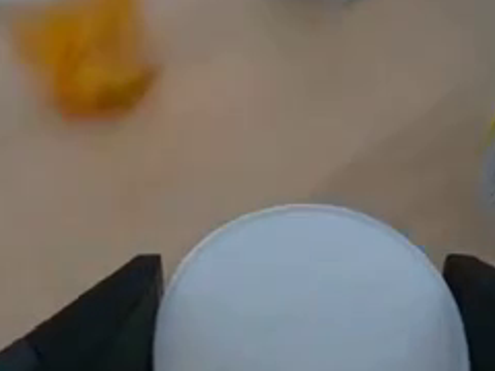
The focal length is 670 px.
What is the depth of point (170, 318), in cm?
9.6
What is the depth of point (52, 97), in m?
0.21
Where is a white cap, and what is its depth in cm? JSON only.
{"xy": [310, 349], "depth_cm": 9.4}
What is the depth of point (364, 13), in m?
0.23
